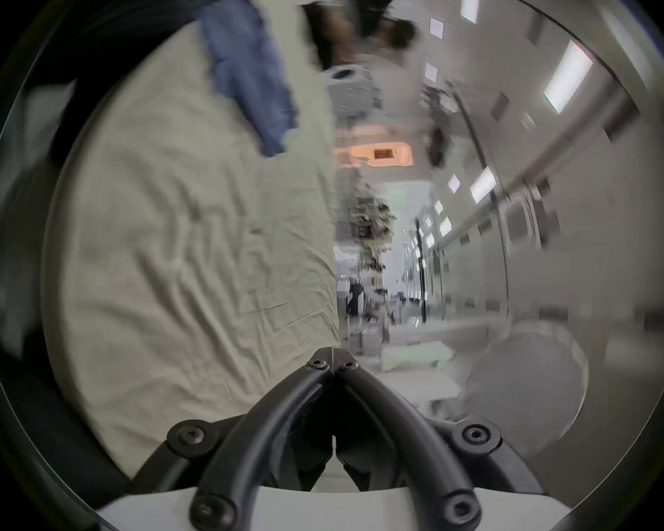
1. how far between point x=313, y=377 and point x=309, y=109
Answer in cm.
Somewhere around 74.4 cm.
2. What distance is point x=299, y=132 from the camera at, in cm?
Somewhere near 52.9 cm.
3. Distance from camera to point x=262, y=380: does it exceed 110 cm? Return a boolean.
false
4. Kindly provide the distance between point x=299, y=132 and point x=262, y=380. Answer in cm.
Estimated: 68.9 cm.
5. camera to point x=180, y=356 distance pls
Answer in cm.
22.5 cm, roughly.
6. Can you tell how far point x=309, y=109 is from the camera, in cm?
The depth is 55.9 cm.
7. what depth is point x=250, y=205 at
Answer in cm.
Point x=250, y=205 sits about 37.8 cm away.
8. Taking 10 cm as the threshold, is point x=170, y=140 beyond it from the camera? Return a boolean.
true
